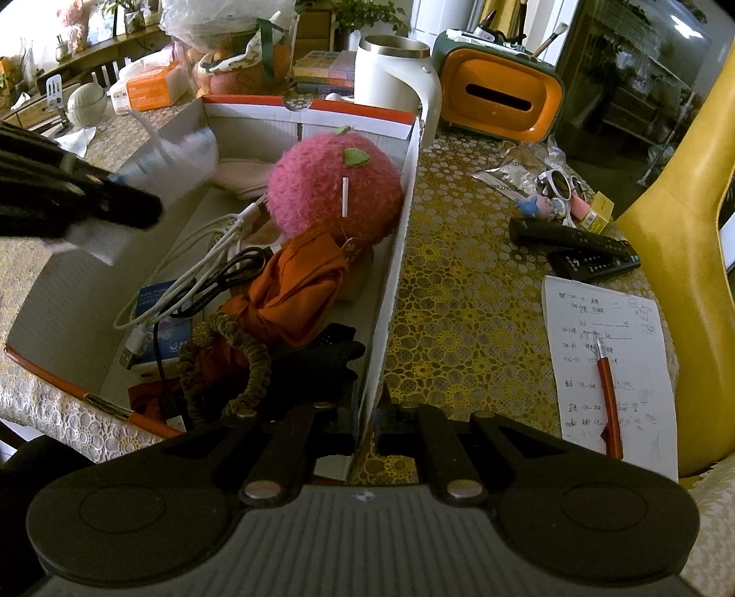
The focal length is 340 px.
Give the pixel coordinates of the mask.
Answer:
[179,156]

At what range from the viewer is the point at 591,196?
42.7cm

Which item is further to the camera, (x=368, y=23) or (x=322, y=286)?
(x=368, y=23)

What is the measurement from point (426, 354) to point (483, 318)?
6.6cm

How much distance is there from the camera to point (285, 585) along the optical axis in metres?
0.033

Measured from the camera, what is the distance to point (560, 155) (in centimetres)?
40.7

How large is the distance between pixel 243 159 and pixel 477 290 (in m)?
0.258

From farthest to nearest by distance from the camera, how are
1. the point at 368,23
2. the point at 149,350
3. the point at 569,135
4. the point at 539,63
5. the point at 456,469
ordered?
the point at 569,135 → the point at 368,23 → the point at 539,63 → the point at 149,350 → the point at 456,469

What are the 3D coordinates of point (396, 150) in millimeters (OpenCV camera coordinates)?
(28, -142, 289)

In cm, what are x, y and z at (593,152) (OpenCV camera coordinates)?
(149.2, -100.7, 171.2)

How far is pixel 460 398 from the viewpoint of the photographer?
24.8 cm

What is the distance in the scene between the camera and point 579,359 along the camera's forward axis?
273 millimetres

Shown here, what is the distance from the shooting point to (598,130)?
5.726 ft

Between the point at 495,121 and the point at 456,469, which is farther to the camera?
the point at 495,121

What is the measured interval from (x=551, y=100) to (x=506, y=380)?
0.406 meters

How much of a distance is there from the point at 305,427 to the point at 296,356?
0.117m

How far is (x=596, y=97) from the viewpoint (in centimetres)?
154.7

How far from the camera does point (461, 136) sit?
1.517 feet
